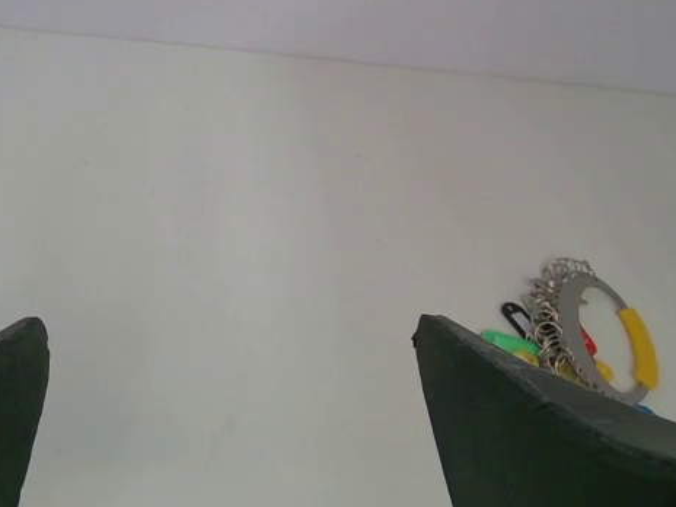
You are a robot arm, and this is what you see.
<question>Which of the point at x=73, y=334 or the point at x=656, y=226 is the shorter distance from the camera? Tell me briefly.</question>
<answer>It looks like the point at x=73, y=334 is nearer.</answer>
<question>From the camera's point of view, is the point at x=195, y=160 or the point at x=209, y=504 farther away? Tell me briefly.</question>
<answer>The point at x=195, y=160.</answer>
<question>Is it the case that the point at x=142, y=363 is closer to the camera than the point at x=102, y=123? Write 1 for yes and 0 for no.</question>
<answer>1</answer>
